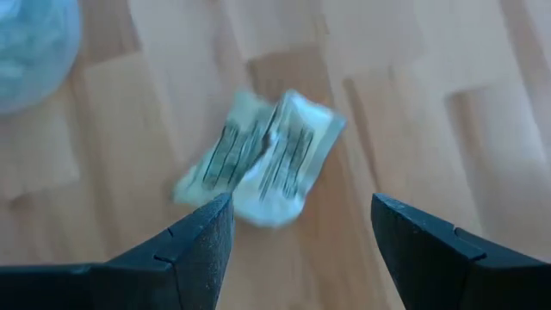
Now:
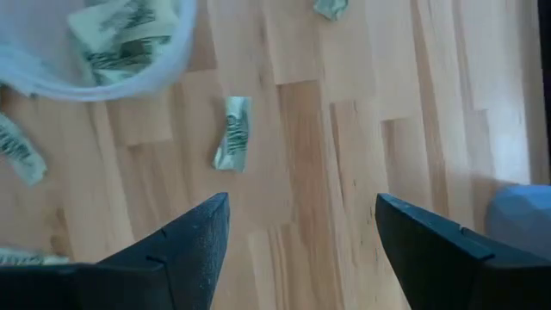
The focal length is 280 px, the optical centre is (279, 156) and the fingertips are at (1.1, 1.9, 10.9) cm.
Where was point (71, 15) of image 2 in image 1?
out of view
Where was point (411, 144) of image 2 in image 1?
[508, 130]
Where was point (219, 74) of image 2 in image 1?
[147, 59]
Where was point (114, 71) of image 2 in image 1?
out of view
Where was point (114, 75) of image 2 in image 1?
out of view
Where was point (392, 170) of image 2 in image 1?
[479, 176]
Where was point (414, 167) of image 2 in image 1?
[518, 169]
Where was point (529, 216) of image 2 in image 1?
out of view
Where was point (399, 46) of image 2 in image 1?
out of view
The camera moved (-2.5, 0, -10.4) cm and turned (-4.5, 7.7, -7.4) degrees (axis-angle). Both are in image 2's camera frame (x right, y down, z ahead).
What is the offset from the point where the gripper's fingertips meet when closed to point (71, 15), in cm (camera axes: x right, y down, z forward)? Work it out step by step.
Same point in image 1: out of view, so can't triangulate
Estimated depth ≈ 19.5 cm
Right of the camera ≈ -14.8 cm
Down from the camera ≈ -10.0 cm
From the fingertips = (right, down, depth) - fingertips = (-14.8, -10.0, 19.5) - (1.1, 1.9, 10.9) = (-15.9, -11.9, 8.6) cm
If I closed now, would that point be between the fingertips? no
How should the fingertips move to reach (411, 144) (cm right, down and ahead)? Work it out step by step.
Same point in image 1: (508, 130)
Lens distortion: small
With the camera's turn undone = (508, 130) rotated by (4.5, -7.7, 7.4) degrees = (455, 136)
Parallax in x = 455 - 411 = 44 px
Pixels from centre = 455 - 279 = 176 px
Depth = (focal length · move right - pixels from centre · move ahead) / parallax = (280 · (-2.5) - 176 · (-10.4)) / 44 = (-700 - (-1830.4)) / 44 = 1130.4 / 44 = 25.7 cm
Right of the camera = (x - centre x) · depth / focal length = (411 - 279) · 25.7 / 280 = 12.1 cm
Down from the camera = (y - centre y) · depth / focal length = (144 - 156) · 25.7 / 280 = -1.1 cm
From the fingertips = (right, down, depth) - fingertips = (12.1, -1.1, 25.7) - (1.1, 1.9, 10.9) = (11.0, -3.0, 14.8) cm
If I closed now, would that point be between the fingertips? no
